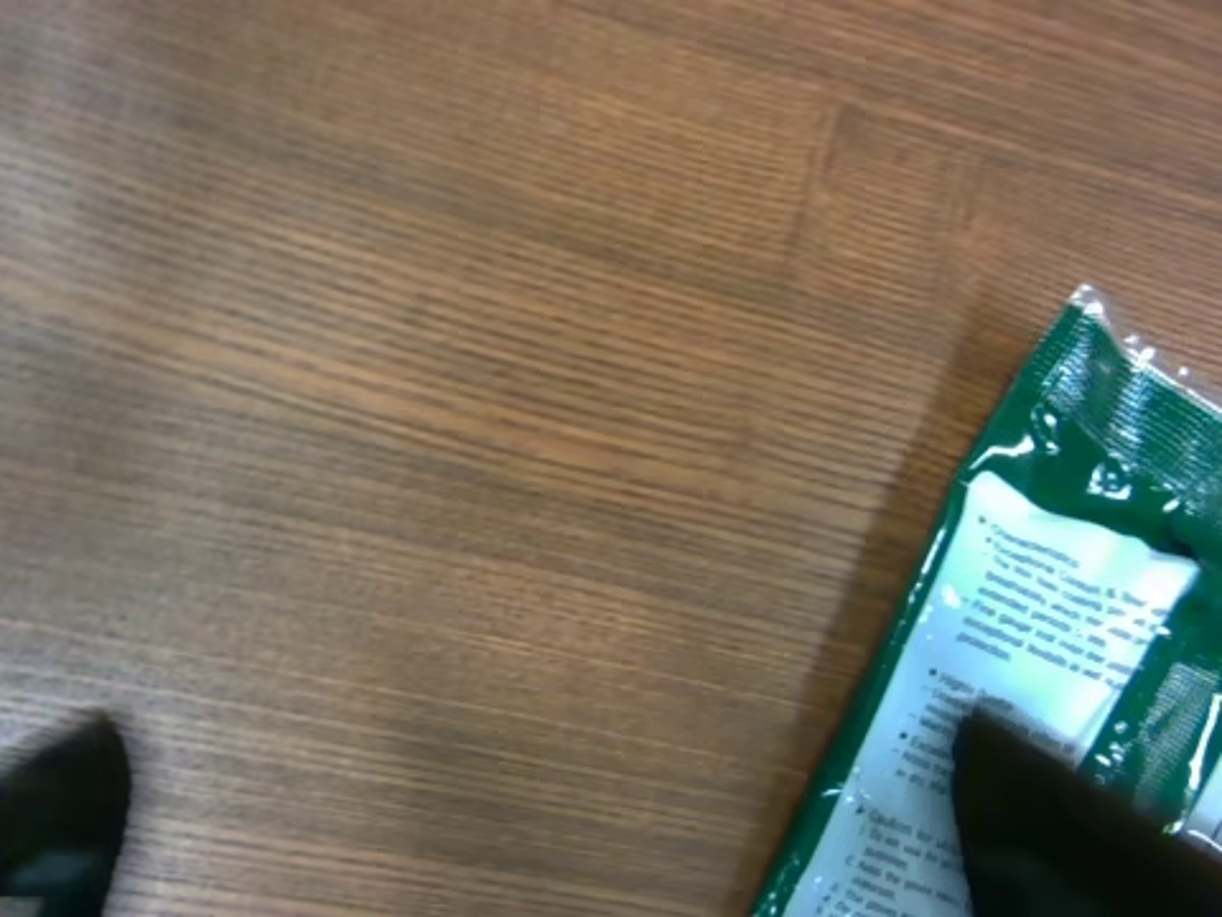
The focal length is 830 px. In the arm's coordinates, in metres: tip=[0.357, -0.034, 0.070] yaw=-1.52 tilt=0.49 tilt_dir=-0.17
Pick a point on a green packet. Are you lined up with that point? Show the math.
Green packet: at (1131, 597)
Spot straight below the gripper: (491, 622)
Offset right in the image ≈ 0.140 m
Offset up in the image ≈ 0.007 m
Image right, in the arm's axes = (cos(yaw), sin(yaw)) = (cos(-1.52), sin(-1.52)) = (0.051, -0.999)
Image up, in the arm's axes = (-sin(yaw), cos(yaw)) = (0.999, 0.051)
Move = offset right × image right + offset up × image up = 0.140 × (0.051, -0.999) + 0.007 × (0.999, 0.051) = (0.014, -0.140) m
Goal = tip + move = (0.357, -0.034) + (0.014, -0.140) = (0.371, -0.174) m
Length of the move = √(0.014² + (-0.140)²) = 0.141 m
Lined up (within 0.02 m)? 0.141 ≥ 0.02, so no
